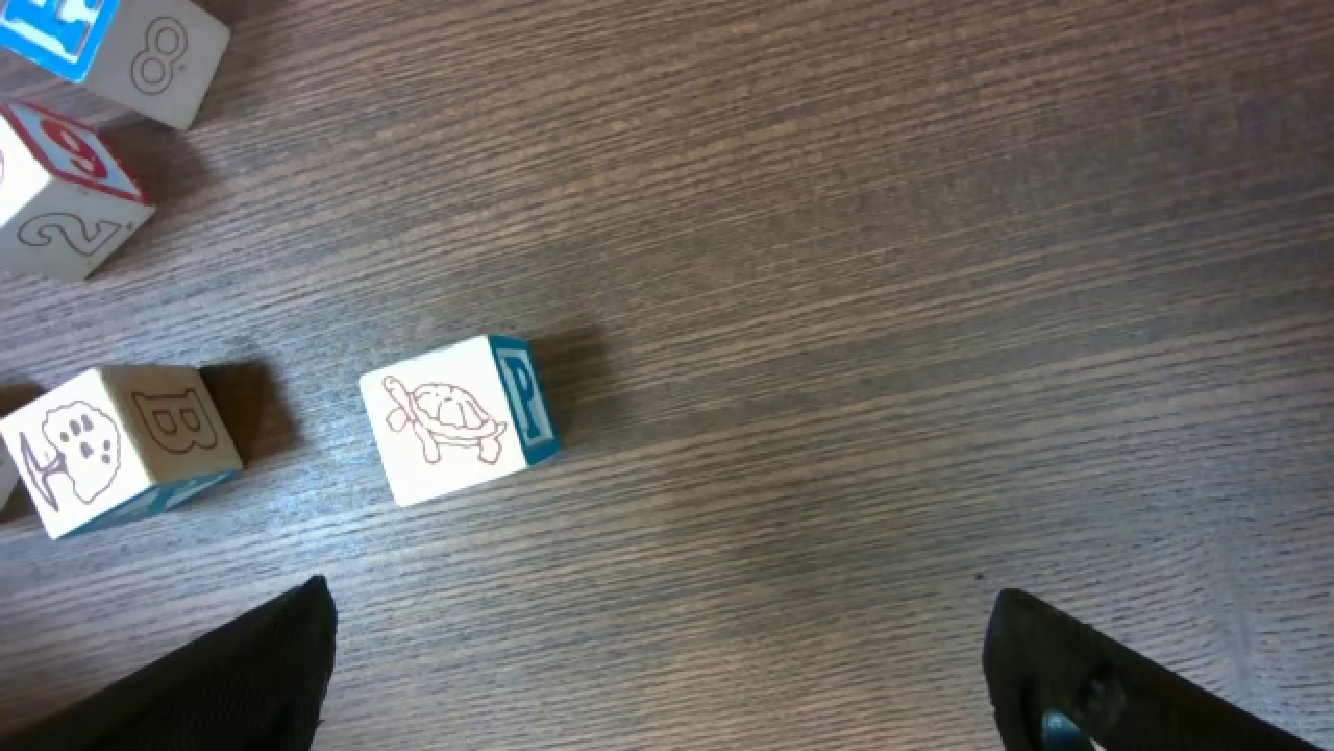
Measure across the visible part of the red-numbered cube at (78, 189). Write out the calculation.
Real span ≈ 4.0 cm
Endpoints: (78, 124), (78, 280)
Span in pixels = 280 - 124 = 156 px
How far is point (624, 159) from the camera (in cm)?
16.9
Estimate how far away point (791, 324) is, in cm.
16.5
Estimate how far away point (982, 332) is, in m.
0.161
